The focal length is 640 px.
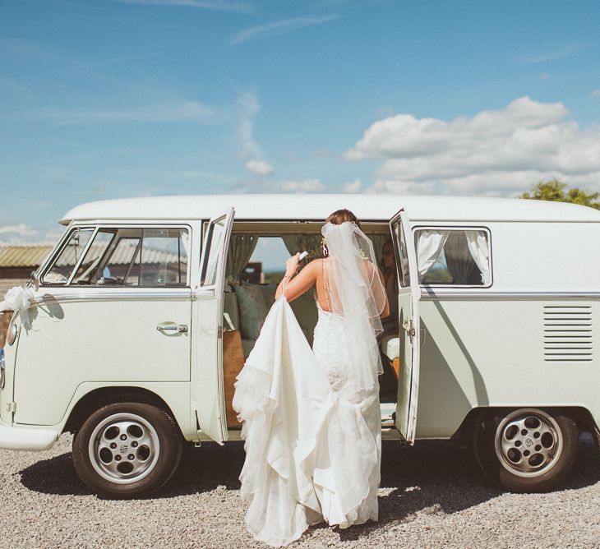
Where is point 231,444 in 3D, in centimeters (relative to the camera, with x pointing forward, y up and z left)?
(771, -204, 82)

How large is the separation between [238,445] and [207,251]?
3.06m

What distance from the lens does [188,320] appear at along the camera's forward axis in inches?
212

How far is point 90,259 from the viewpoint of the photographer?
218 inches

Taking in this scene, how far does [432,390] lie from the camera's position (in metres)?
5.47

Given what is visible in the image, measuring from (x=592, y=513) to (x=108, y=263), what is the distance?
451 centimetres

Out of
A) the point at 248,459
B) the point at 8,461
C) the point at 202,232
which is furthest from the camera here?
the point at 8,461

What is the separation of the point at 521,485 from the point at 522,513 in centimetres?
48

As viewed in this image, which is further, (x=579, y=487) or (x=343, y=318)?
(x=579, y=487)

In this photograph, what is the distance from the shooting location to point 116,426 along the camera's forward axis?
17.7ft

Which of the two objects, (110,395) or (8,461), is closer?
(110,395)

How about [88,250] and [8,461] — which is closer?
[88,250]

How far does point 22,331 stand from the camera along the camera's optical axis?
541 centimetres

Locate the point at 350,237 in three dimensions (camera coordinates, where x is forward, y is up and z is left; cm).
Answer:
(488, 28, -38)

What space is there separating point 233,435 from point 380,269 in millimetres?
2808

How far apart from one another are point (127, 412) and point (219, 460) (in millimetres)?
1697

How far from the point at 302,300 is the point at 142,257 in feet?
8.63

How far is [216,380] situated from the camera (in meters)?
5.03

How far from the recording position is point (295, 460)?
15.7 ft

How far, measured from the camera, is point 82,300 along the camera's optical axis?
5.39 m

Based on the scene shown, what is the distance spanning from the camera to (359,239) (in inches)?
197

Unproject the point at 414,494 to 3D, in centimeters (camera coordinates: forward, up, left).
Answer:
(566, -193, -101)

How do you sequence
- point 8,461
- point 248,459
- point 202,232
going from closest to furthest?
point 248,459 < point 202,232 < point 8,461
